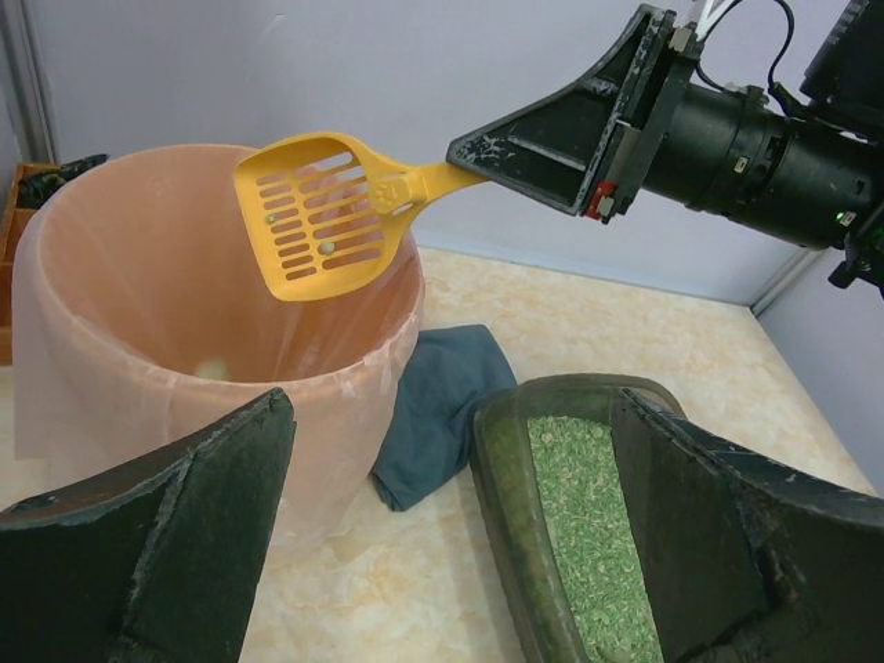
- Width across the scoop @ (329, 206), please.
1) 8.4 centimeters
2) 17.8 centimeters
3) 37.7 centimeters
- 1)
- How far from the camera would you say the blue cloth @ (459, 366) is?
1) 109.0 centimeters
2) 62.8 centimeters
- 2)
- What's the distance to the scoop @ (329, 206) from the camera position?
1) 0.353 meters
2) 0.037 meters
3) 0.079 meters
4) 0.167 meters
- 1)
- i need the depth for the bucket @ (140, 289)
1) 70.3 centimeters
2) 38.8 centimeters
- 2)
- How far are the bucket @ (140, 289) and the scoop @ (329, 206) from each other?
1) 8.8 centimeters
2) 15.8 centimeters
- 2)
